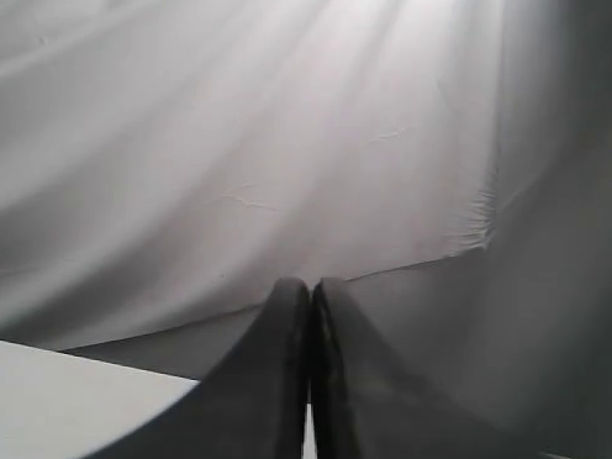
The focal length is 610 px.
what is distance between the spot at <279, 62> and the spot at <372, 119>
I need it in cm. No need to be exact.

It comes to 19 cm.

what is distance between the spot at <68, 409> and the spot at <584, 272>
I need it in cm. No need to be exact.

It comes to 84 cm.

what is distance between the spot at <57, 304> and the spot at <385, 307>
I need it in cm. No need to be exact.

It comes to 67 cm.

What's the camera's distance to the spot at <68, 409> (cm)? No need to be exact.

Roughly 86 cm.

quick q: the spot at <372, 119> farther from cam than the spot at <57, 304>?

No

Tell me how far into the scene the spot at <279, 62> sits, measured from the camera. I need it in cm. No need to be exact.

I'd estimate 107 cm.

